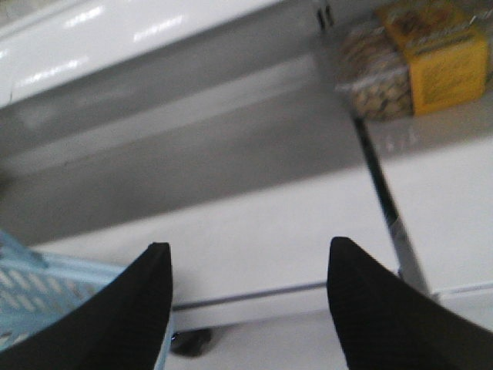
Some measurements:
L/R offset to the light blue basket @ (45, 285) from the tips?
Left by 19.0 centimetres

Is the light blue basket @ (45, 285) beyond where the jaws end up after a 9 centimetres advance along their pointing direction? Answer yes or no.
Yes

